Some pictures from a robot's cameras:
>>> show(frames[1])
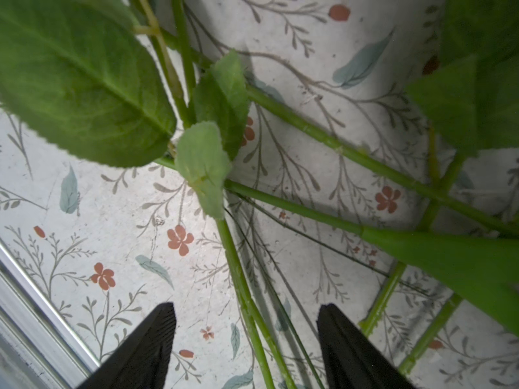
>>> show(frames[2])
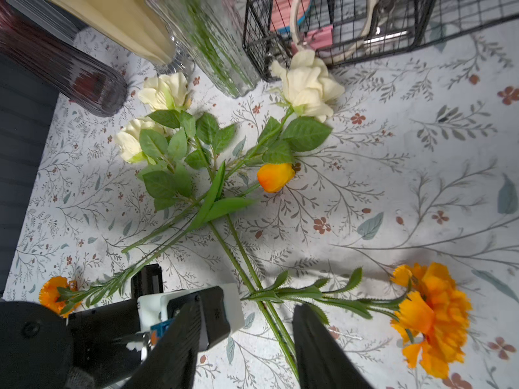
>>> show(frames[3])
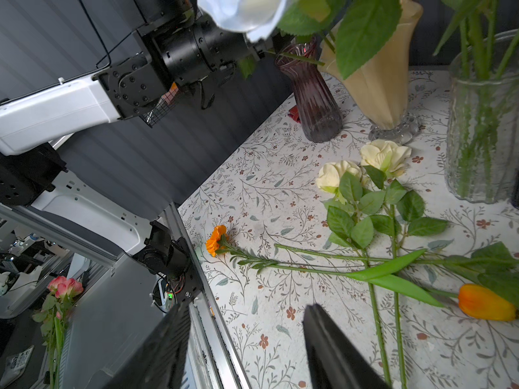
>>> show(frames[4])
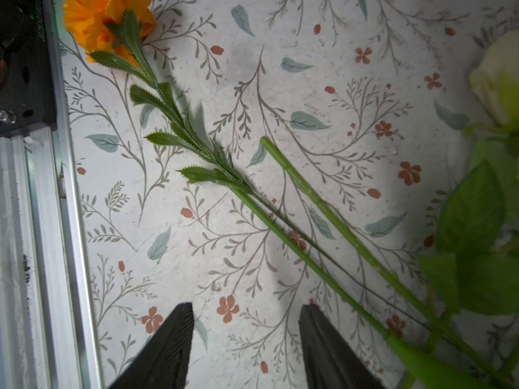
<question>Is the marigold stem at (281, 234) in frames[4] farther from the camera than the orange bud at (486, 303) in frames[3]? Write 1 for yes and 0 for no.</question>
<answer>0</answer>
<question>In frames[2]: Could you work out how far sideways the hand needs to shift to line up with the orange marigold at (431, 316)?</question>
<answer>right 131 millimeters</answer>
